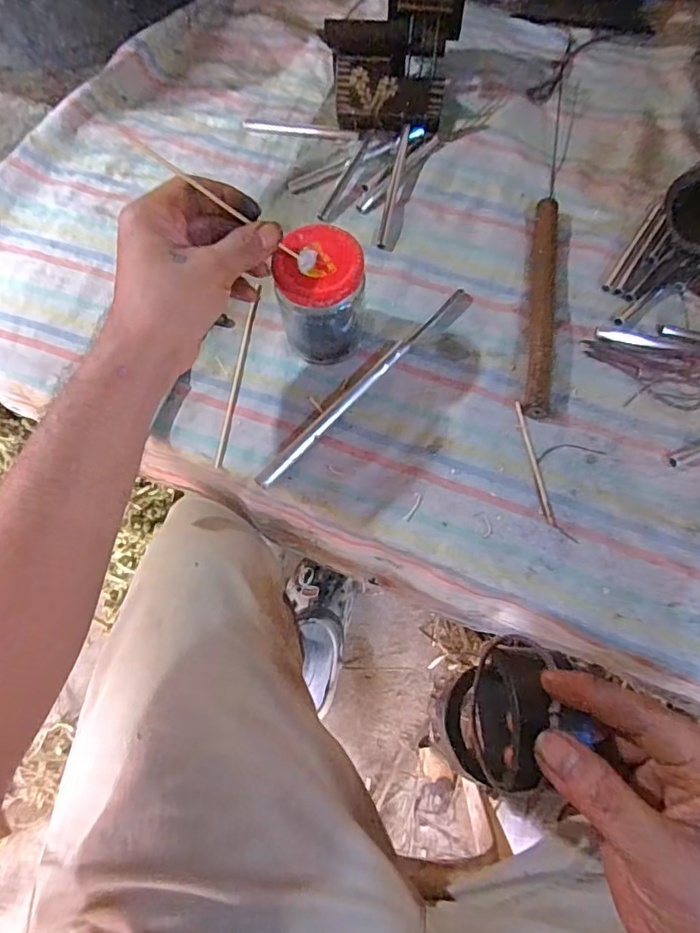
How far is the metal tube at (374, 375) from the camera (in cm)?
43.4
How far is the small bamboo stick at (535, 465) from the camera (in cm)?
41.0
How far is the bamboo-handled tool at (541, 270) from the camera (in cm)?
47.7
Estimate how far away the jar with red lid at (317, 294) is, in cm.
41.6
